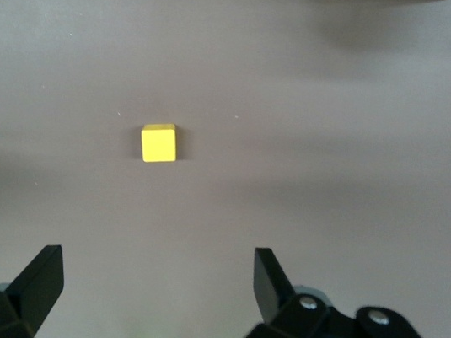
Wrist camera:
[INFO] range to the block from gripper tips (cm): 33
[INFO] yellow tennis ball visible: False
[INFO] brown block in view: False
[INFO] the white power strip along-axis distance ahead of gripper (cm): Not found
